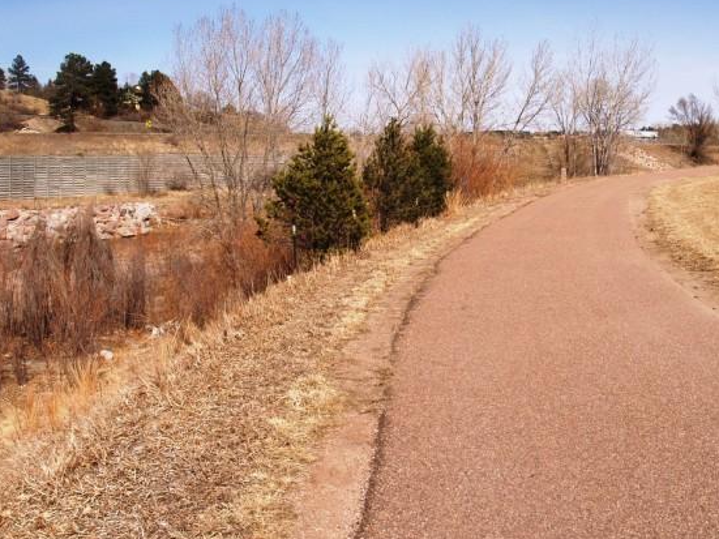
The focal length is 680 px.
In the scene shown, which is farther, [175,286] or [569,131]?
[569,131]

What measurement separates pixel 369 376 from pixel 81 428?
2398mm

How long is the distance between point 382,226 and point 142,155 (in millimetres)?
26950

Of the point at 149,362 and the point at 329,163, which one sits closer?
the point at 149,362

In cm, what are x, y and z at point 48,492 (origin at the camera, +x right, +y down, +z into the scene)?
(-190, 136, 427)

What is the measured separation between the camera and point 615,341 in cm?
671

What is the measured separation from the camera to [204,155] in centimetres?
2754

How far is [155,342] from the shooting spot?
10820 mm

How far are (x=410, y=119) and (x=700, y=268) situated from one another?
27.4m

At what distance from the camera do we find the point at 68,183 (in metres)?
38.5

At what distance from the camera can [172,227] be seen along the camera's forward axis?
26.7 metres

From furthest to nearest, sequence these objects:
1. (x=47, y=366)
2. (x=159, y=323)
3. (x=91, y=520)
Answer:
(x=159, y=323)
(x=47, y=366)
(x=91, y=520)

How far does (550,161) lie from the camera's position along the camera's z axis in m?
54.9

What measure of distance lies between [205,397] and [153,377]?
4.17 ft

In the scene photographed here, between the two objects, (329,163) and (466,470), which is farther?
(329,163)

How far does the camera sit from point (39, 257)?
1291cm

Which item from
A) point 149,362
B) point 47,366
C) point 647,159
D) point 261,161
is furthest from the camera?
point 647,159

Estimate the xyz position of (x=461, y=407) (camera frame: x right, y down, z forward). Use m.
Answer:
(0.76, 1.03, 5.14)

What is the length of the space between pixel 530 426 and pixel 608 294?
455cm

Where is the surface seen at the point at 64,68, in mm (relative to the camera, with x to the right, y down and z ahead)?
(-30021, -20504, 68657)

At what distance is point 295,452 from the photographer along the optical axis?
4514 millimetres

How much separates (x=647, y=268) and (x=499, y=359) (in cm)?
547

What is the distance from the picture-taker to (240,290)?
12683mm
